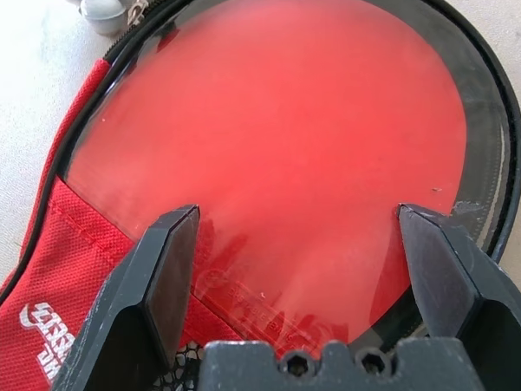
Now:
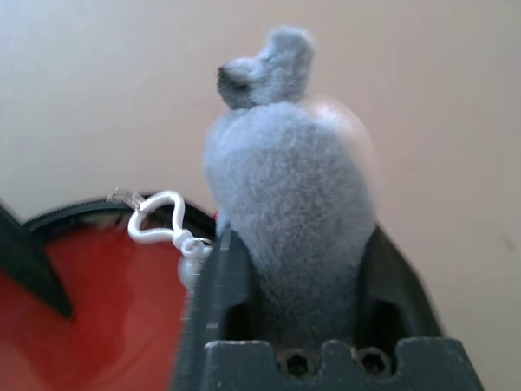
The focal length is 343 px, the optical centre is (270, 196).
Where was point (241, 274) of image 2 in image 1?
on the gripper
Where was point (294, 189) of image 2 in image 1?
out of view
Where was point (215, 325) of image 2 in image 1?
on the gripper
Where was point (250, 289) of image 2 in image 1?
on the gripper
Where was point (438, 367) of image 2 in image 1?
on the gripper
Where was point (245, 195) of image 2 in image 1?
out of view
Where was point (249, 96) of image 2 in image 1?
out of view
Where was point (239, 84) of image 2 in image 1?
out of view
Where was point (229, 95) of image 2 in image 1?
out of view
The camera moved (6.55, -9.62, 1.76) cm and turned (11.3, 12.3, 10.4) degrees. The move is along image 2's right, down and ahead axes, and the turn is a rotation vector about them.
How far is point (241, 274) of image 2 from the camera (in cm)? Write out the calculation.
In image 1: it moves with the camera, so can't triangulate
Depth by eye ≈ 8.5 cm
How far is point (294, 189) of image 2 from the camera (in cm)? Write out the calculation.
In image 1: out of view, so can't triangulate
Depth by eye ≈ 8.7 cm
